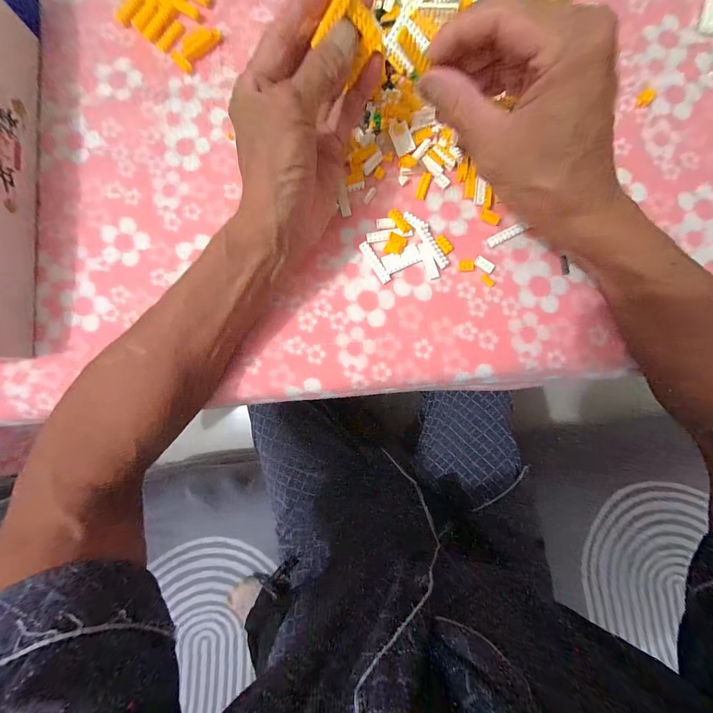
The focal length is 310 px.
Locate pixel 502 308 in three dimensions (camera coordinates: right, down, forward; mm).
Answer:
(124, -40, 263)

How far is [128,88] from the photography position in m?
0.29

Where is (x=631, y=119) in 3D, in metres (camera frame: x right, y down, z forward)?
(0.241, -0.208, 0.273)

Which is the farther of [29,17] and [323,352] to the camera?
[29,17]

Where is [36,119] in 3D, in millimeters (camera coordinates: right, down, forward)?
(-297, -220, 289)

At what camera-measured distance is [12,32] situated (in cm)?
27.1

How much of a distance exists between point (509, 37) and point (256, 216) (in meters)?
0.16

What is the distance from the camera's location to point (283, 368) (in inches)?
10.41

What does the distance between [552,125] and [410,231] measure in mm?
120

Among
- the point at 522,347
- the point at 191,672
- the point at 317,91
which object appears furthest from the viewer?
the point at 191,672

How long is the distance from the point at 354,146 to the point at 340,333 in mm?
163

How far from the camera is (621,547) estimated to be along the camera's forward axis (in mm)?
527

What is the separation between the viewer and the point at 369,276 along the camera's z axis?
0.886 feet

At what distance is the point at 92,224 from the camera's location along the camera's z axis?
28.4 cm

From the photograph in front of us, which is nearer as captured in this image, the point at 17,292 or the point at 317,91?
the point at 317,91

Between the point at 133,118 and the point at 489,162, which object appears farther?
the point at 133,118

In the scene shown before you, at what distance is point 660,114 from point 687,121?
0.89 inches

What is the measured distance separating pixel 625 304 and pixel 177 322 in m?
0.31

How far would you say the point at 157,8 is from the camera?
29.4cm

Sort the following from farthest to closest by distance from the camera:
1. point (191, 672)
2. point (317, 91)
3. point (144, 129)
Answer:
point (191, 672) → point (144, 129) → point (317, 91)

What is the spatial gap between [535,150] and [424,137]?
0.13m

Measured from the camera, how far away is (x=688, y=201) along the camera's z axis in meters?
0.27

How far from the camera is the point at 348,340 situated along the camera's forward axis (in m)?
0.27
